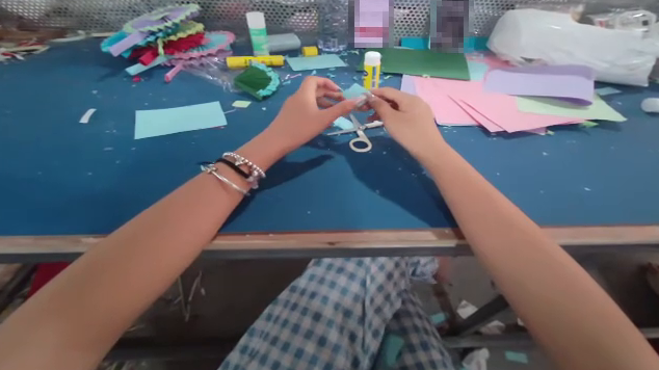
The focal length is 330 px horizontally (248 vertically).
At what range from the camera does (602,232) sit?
0.329 meters

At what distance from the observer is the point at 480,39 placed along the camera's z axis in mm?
636

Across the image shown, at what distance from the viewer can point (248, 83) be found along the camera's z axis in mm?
491

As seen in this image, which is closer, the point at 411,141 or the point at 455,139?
the point at 411,141

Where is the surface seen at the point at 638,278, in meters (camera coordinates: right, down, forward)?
(1.061, 0.417, 1.186)

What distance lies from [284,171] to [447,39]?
55.2 cm

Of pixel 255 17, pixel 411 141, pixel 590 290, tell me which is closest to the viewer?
pixel 590 290

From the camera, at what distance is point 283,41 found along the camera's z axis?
608 mm

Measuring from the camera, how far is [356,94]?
35.7 cm

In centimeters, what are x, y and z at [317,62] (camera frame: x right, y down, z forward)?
(-2.6, -31.4, 58.5)

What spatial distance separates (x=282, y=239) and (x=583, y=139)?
1.408 ft

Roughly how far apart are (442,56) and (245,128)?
0.456 metres

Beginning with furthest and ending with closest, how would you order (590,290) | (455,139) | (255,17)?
(255,17) > (455,139) > (590,290)

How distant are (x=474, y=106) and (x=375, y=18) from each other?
14.01 inches

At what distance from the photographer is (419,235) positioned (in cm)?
32.7

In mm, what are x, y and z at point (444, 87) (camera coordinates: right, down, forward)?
(197, -217, 513)

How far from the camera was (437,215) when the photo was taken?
0.337 metres

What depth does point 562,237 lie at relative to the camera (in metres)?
0.331

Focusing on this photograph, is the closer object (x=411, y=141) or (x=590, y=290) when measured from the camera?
(x=590, y=290)

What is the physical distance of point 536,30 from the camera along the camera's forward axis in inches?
18.92

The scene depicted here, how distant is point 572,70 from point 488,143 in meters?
0.312

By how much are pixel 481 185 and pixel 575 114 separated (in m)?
0.303
